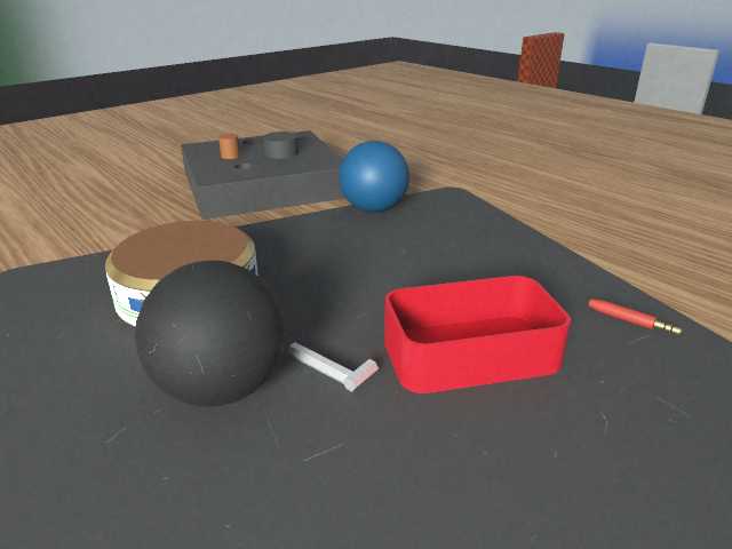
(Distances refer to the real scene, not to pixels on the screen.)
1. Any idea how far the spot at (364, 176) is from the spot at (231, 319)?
22.4 centimetres.
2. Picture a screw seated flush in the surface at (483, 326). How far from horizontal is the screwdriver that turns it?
89 degrees.
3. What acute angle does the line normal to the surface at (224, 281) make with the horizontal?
67 degrees.
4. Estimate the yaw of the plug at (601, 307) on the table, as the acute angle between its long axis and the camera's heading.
53 degrees.
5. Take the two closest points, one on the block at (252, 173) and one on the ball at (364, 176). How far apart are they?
0.7 centimetres.
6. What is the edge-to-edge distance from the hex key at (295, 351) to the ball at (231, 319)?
1.5 centimetres.
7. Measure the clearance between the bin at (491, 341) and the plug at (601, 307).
4.1 centimetres.
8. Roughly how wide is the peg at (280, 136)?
3.1 centimetres.
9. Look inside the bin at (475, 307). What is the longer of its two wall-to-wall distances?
8.2 centimetres.
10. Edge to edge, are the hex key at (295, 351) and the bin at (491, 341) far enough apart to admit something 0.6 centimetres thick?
Yes.
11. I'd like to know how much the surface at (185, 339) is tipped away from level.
62 degrees.
